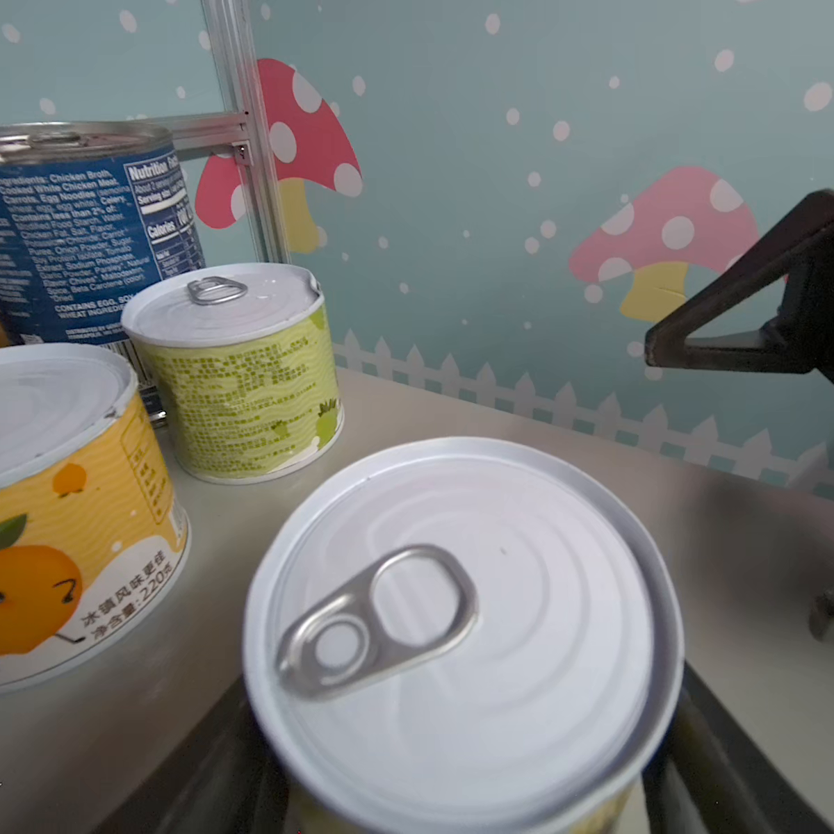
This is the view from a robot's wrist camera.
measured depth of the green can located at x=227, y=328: 172 mm
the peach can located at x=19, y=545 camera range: 112 mm
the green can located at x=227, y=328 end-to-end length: 94 mm
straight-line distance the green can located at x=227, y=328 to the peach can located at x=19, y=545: 86 mm
